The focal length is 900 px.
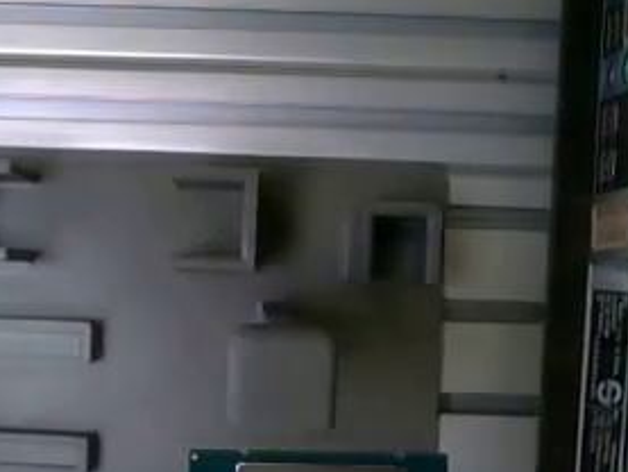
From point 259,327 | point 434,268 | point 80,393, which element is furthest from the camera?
point 80,393

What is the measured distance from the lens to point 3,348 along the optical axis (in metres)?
0.354

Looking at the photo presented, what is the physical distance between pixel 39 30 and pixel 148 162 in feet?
0.240

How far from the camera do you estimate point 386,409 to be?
37.5 cm

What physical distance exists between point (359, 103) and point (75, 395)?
17.1 cm

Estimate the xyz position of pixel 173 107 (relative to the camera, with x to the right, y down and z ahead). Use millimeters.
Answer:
(-60, -54, 378)

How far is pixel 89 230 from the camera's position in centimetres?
36.9

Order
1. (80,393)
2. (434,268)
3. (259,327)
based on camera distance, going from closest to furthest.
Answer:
(259,327)
(434,268)
(80,393)

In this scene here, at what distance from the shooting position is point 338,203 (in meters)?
0.376

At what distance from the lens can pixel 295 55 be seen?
0.382m

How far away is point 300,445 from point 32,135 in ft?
0.567

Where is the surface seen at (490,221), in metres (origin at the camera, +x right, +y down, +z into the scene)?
(0.074, -0.006, 0.385)

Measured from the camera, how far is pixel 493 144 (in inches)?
15.18

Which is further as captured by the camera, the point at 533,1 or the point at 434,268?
the point at 533,1

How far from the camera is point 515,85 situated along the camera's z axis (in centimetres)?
38.7

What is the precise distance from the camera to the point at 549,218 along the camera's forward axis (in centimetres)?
38.6

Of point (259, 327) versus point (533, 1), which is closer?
point (259, 327)

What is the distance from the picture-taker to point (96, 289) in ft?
1.207

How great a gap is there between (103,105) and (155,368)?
0.113 metres

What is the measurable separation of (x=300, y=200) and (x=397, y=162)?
4.4 cm

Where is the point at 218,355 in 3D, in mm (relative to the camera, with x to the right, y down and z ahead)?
(-40, 50, 370)

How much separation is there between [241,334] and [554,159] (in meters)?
0.190

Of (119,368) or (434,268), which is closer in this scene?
(434,268)
